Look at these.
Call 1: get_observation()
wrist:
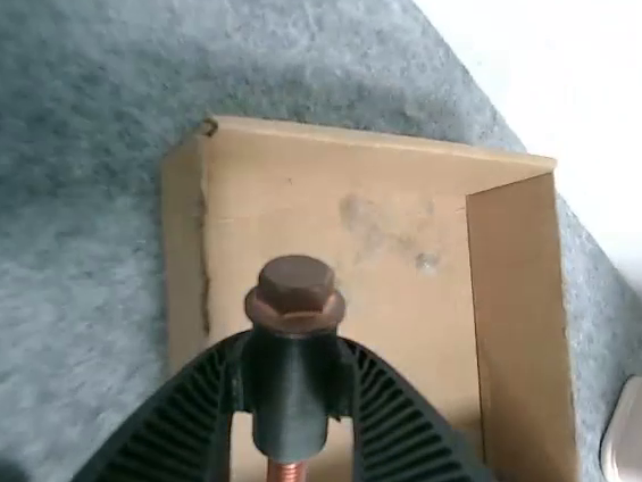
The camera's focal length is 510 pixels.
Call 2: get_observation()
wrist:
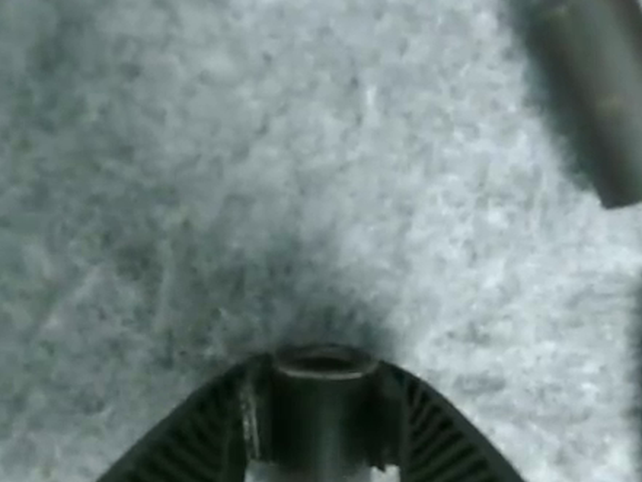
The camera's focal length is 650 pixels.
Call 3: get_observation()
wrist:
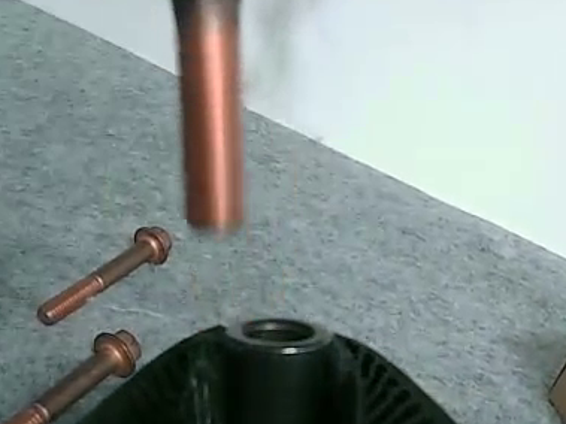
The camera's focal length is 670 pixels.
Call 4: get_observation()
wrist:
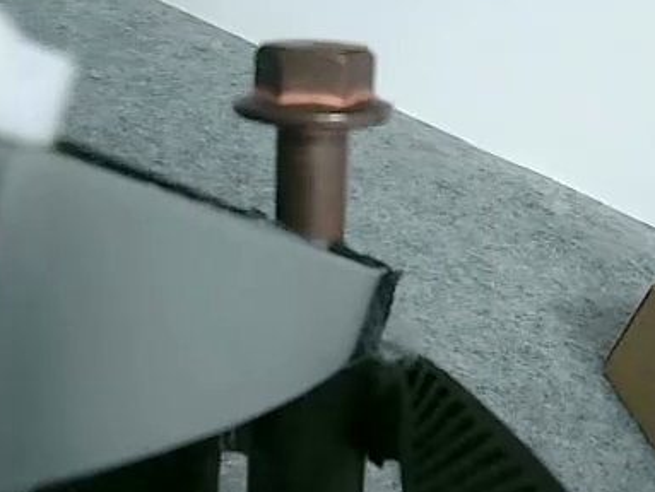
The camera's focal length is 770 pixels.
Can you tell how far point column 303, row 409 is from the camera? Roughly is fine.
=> Around 113 millimetres.
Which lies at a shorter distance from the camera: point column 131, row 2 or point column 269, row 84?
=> Point column 269, row 84.
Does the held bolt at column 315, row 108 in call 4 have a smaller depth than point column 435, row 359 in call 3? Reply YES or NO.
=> YES.
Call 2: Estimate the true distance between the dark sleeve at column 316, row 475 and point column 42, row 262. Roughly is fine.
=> Around 60 millimetres.
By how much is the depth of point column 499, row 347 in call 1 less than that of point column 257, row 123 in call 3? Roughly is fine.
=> 256 millimetres.
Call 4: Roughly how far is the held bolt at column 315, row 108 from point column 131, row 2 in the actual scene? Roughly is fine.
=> Around 477 millimetres.
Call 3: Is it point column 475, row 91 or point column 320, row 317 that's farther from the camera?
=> Point column 475, row 91.
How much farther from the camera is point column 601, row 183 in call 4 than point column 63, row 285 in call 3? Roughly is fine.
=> 135 millimetres.
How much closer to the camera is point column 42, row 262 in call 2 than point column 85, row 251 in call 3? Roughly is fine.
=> 217 millimetres.
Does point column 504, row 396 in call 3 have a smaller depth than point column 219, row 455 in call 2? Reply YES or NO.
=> NO.
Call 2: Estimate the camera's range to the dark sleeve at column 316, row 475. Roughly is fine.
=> Around 107 millimetres.
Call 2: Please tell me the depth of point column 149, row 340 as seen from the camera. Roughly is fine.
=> Around 118 millimetres.
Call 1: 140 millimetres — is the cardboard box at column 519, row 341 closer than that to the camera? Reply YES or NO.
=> NO.
